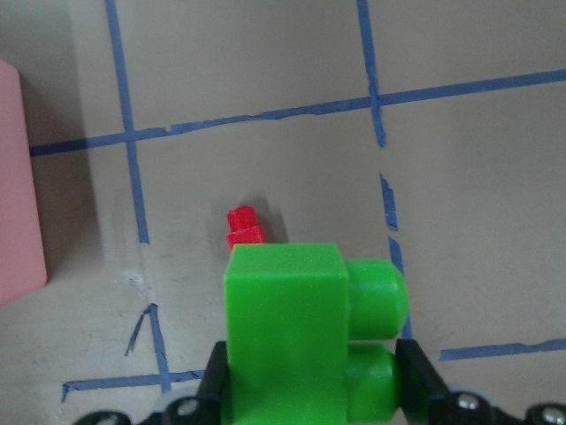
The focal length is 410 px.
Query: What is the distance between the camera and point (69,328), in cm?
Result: 41.3
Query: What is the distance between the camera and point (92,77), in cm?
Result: 39.8
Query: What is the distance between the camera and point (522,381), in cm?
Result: 37.5
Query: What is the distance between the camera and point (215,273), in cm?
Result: 39.7
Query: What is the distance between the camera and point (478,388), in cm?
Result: 37.9
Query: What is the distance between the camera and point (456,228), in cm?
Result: 37.5
